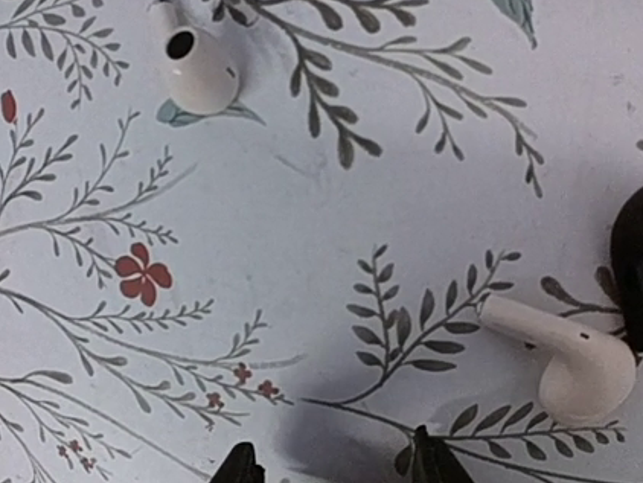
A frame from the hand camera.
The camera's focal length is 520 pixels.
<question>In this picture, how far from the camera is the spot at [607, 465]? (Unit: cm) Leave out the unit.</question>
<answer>9</answer>
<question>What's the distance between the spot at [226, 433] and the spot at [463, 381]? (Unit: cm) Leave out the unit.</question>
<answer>5</answer>
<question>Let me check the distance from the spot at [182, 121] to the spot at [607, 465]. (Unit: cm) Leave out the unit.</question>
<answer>11</answer>
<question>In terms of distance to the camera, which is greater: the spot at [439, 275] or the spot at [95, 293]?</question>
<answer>spot at [95, 293]</answer>
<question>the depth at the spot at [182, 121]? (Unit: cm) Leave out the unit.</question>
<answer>11</answer>
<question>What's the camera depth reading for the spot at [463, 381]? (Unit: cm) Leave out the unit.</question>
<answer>10</answer>
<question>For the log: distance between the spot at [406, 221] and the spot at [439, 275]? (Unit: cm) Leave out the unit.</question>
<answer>1</answer>
